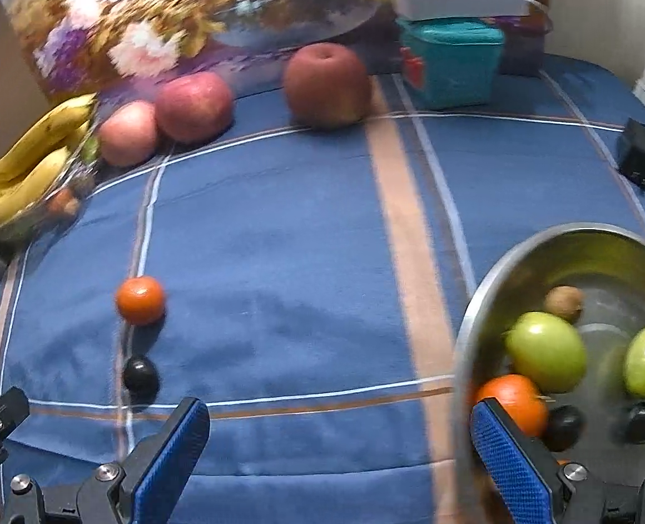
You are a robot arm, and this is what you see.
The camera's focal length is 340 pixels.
Please report the distance between the lens and the brownish fruit near [565, 303]. I need it in cm. Roughly is fine.
=> 16 centimetres or so.
Please report the distance between the lens and the spot at pixel [110, 263]. I need it in cm. Roughly is fine.
=> 26 centimetres or so.
Please report the distance between the lens and the steel bowl near [618, 253]. I need it in cm. Roughly is fine.
=> 17 centimetres or so.
Please report the distance between the lens and the orange fruit near [515, 403]. I need it in cm. Roughly is fine.
=> 13 centimetres or so.
Please report the distance between the lens and the spot at pixel [392, 60]. I need it in cm. Roughly is fine.
=> 32 centimetres or so.
Please report the distance between the lens and the spot at pixel [416, 131]. I need it in cm. Roughly is fine.
=> 27 centimetres or so.
Compare the depth of the spot at pixel [457, 384] and the spot at pixel [552, 153]. Which is farther?
=> That's the spot at pixel [552, 153].
